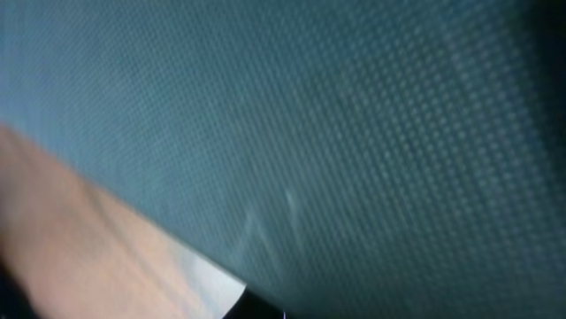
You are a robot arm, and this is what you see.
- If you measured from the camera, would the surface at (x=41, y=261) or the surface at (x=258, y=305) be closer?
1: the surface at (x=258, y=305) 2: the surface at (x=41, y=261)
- 1: the surface at (x=258, y=305)
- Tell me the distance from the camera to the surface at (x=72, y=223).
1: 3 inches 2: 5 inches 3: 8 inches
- 3: 8 inches
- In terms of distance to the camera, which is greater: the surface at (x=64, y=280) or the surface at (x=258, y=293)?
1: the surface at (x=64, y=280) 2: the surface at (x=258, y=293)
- 1: the surface at (x=64, y=280)
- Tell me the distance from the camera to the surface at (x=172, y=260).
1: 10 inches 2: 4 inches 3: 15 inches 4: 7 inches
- 4: 7 inches
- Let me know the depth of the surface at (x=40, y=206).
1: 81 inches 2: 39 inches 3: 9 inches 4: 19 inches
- 3: 9 inches
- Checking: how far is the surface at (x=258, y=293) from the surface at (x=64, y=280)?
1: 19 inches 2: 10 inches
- 2: 10 inches
